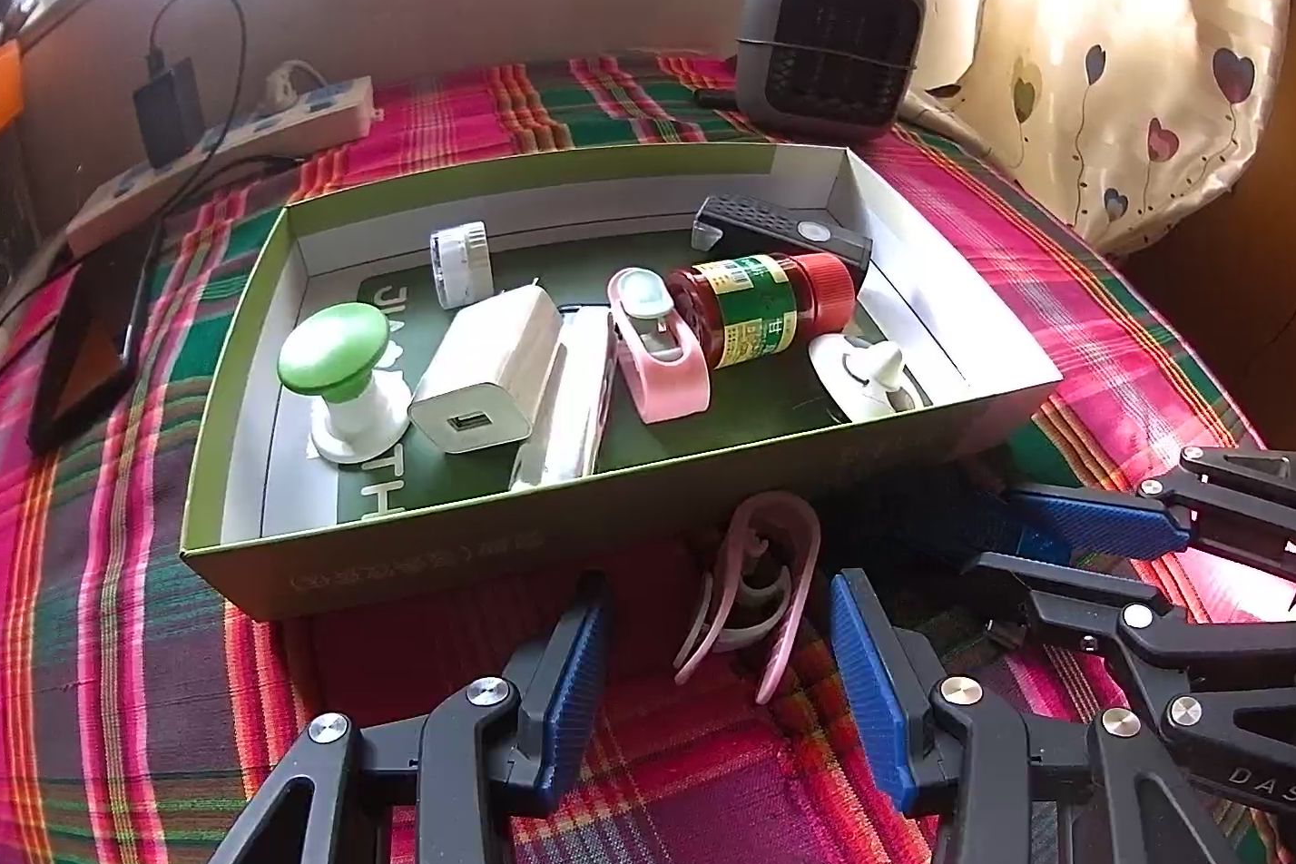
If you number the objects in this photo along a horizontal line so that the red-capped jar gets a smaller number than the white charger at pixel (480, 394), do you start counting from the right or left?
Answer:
right
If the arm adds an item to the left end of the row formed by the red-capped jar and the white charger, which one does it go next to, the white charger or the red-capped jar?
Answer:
the white charger
